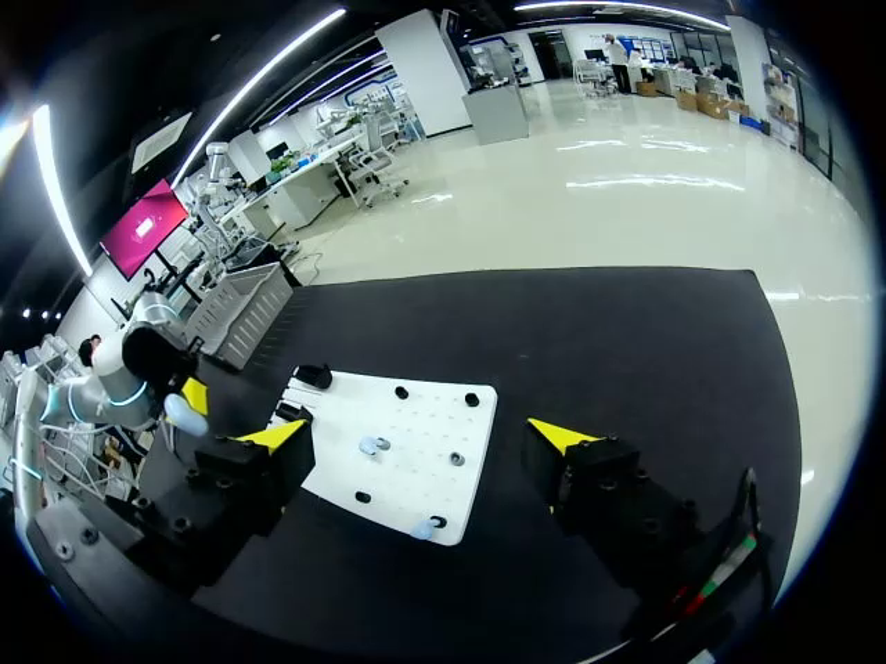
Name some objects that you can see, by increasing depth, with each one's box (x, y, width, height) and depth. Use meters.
1. white perforated board: [281, 372, 216, 173], 0.270 m
2. light blue plastic part: [359, 436, 20, 19], 0.279 m
3. black plastic part: [275, 401, 38, 22], 0.331 m
4. black plastic part: [295, 364, 37, 26], 0.352 m
5. gray plastic crate: [186, 263, 106, 106], 0.457 m
6. office chair: [349, 116, 59, 92], 2.843 m

